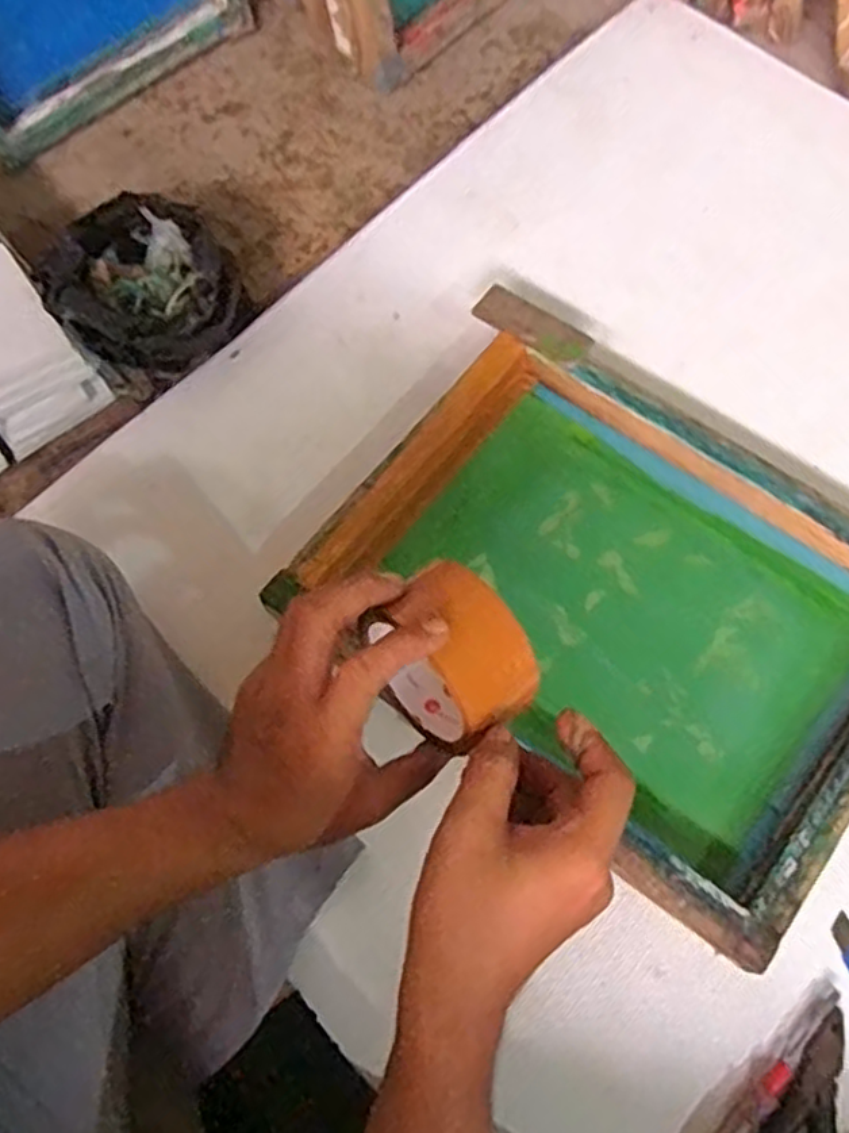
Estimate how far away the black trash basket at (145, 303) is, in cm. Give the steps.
Opposite edges: (85, 213), (200, 365)
Physical size ≈ 17.8 cm
Apparent size = √((200 - 85)² + (365 - 213)²) = 191 px
Focal length ≈ 860 px
Depth = focal length × physical size / apparent size = 860 × 17.8 / 191 = 80.1 cm
